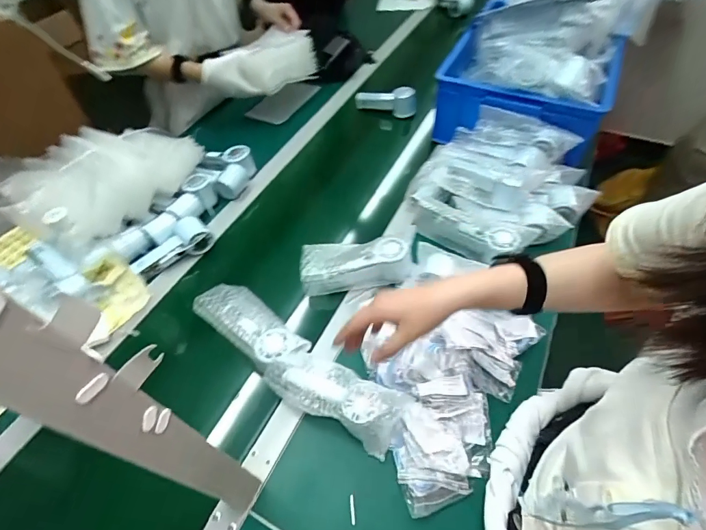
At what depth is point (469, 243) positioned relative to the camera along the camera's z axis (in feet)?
2.345

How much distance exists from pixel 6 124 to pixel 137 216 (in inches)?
45.26

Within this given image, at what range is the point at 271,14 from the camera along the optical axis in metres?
1.026

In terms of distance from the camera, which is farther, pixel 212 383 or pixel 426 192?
pixel 212 383

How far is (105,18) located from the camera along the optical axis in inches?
31.26

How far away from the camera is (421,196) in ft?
2.567

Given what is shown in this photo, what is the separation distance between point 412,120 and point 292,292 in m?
0.787

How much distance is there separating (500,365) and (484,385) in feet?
0.134

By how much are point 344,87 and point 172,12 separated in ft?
1.491

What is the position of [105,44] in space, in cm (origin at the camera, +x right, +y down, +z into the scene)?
(-54.3, -48.5, 85.5)

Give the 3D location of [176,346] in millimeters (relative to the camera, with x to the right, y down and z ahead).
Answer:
(-393, 182, 866)

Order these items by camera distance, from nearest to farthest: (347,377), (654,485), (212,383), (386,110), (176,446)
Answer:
(654,485) → (176,446) → (347,377) → (386,110) → (212,383)

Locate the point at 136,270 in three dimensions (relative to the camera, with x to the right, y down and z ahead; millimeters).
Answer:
(-406, 11, 729)

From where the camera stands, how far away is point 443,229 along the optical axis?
0.723 meters

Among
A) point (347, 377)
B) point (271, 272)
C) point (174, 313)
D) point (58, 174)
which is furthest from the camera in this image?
point (271, 272)

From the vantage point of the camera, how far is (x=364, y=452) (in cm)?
53.2

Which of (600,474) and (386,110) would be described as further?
(386,110)

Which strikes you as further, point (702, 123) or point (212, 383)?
point (702, 123)

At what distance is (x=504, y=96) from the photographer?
0.775 metres

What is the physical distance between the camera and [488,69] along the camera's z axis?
847 millimetres

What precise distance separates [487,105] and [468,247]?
30.7 cm

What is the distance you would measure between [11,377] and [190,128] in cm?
98.8

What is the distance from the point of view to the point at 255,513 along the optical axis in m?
0.502
